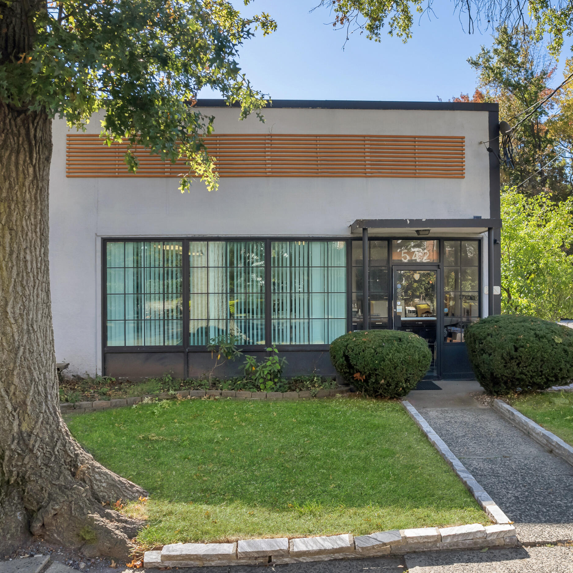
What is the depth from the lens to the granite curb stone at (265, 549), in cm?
350.0
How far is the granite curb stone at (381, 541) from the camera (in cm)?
357.4
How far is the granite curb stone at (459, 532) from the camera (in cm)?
368.4
